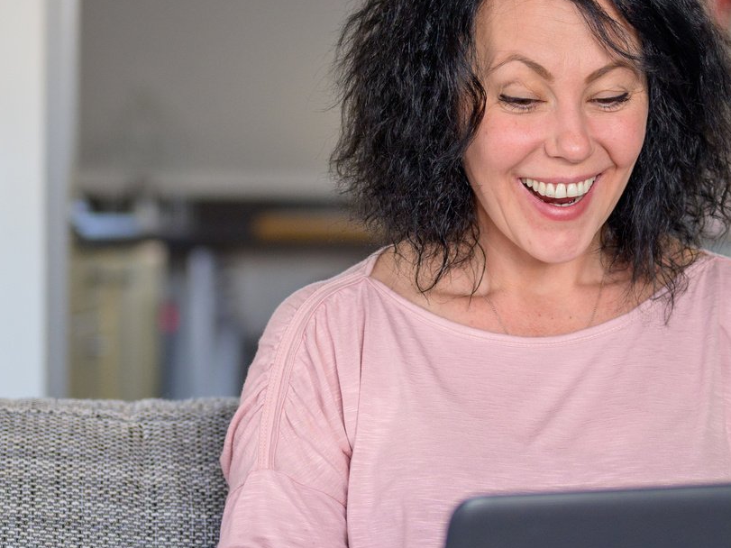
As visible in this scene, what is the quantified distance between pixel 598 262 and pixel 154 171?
2.69 metres

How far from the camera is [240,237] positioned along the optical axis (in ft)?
14.0

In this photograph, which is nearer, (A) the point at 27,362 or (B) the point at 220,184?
(A) the point at 27,362

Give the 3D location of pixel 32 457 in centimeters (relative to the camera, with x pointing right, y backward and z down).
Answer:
(-31, -125, 17)

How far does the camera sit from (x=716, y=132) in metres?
1.37

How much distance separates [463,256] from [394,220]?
0.25ft

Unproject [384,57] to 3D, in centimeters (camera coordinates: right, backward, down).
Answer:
(2, -129, -21)

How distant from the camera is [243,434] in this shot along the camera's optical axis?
115 cm

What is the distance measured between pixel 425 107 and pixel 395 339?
22 centimetres

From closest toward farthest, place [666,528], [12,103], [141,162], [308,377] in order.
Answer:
1. [666,528]
2. [308,377]
3. [12,103]
4. [141,162]

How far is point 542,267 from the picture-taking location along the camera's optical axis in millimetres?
1308

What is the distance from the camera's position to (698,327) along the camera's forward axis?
4.18ft

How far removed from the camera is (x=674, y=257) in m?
1.35

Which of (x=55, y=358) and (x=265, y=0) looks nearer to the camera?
(x=55, y=358)

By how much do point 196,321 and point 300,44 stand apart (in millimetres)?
888

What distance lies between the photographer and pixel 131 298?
3.72m

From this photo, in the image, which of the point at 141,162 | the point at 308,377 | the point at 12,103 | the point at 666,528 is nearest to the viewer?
the point at 666,528

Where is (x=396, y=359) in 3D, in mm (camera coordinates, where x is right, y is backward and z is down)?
(28, -1205, 76)

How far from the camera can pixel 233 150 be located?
166 inches

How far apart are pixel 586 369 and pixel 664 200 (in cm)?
23

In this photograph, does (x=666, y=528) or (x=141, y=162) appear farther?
(x=141, y=162)

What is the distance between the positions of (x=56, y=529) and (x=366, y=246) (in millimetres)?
2708

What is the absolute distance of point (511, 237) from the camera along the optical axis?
126 centimetres
